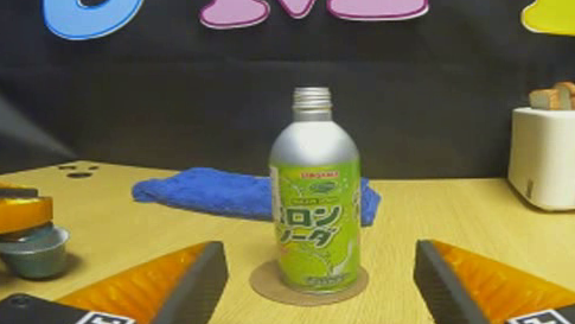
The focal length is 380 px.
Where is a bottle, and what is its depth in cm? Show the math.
Position in the image: (317, 202)
Edge pixels: (271, 194), (362, 187)
Apparent span = √((362 − 271)² + (194 − 187)²) = 91 px
True span ≈ 6.6 cm
Depth = focal length × true span / apparent span = 380 × 6.6 / 91 = 27.6 cm
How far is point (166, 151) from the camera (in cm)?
69.3
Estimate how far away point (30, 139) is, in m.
0.65
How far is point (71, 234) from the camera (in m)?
0.37
